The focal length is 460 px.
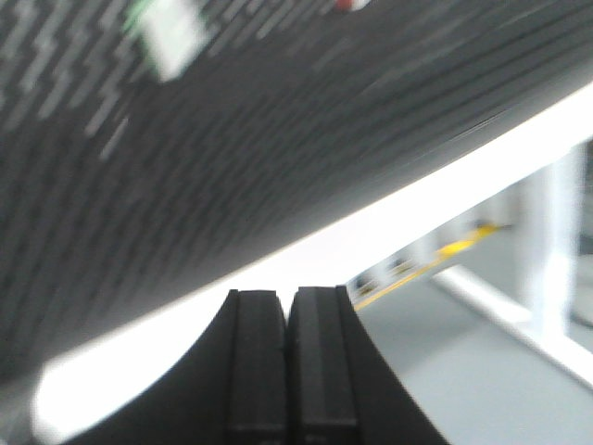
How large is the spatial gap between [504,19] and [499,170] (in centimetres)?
11.7

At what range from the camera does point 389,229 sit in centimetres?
34.2

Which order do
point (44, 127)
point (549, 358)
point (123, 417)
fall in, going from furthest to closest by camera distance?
point (549, 358), point (44, 127), point (123, 417)

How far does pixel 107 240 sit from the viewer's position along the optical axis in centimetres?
26.9

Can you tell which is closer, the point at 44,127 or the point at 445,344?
the point at 44,127

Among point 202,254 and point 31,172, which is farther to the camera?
point 202,254

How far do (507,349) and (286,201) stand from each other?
1.084 metres

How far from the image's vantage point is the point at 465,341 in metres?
1.212

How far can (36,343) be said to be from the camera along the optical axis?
0.271m

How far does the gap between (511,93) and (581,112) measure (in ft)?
0.271

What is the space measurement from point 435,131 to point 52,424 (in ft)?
1.067

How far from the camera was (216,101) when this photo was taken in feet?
0.884

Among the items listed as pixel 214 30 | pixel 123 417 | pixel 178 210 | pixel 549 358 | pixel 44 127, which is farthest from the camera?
pixel 549 358

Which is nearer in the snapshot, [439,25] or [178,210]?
[178,210]

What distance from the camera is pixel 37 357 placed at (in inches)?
10.77

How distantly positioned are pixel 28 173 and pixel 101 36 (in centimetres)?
8.0

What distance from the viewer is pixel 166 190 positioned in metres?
0.275

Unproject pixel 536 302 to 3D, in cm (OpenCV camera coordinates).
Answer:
(58.6, 23.5, 107.0)

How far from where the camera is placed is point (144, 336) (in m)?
0.291

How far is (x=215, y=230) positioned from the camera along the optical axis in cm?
29.9

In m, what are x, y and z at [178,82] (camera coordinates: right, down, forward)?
(-0.059, -0.067, 0.256)

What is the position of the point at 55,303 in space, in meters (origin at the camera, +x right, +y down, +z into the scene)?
(-0.134, 0.059, 0.268)
